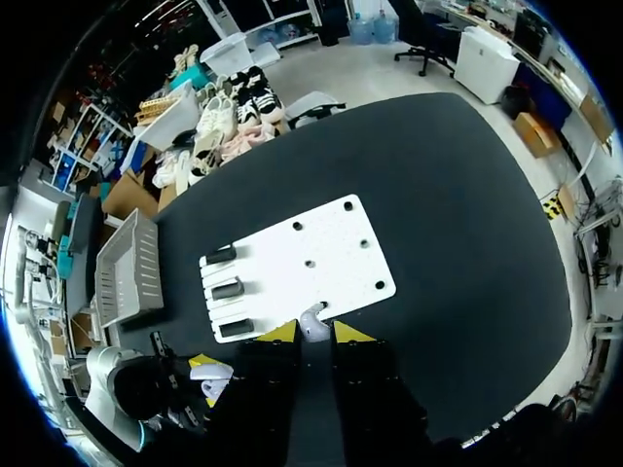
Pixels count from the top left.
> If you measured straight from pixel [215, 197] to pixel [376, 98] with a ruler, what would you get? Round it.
Approximately 62 in
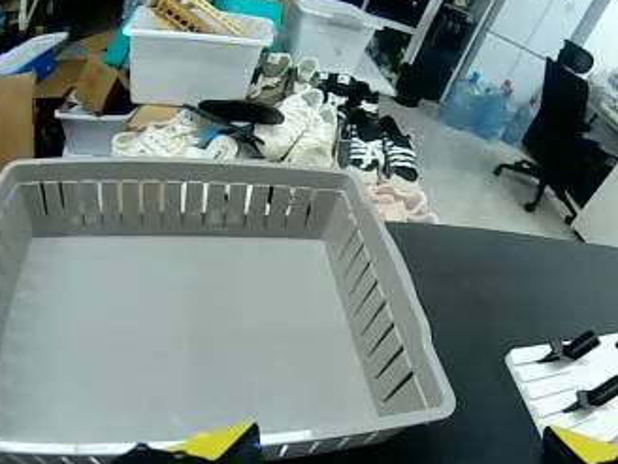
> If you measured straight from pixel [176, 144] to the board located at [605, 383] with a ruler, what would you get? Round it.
Approximately 34 in
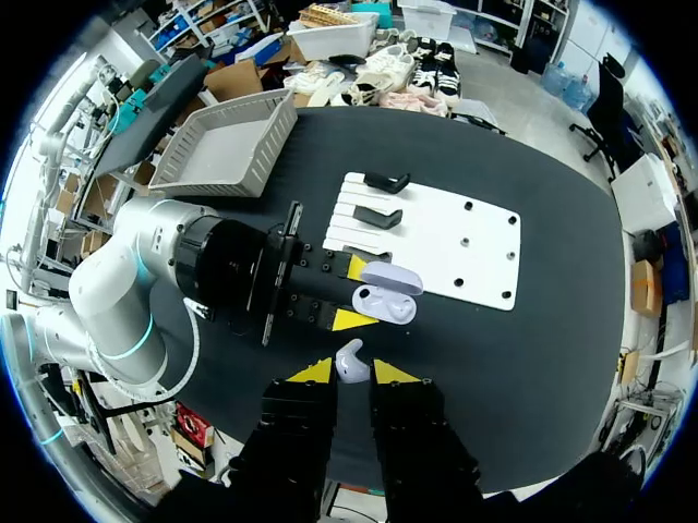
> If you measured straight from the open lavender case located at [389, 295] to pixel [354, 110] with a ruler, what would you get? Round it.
Approximately 17 in
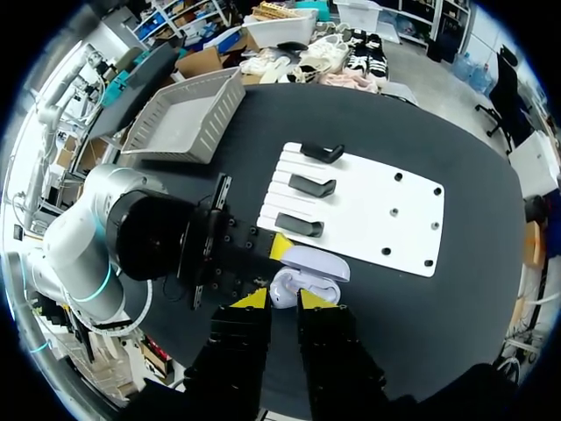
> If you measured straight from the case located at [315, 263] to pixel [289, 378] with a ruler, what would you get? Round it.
Approximately 11 in
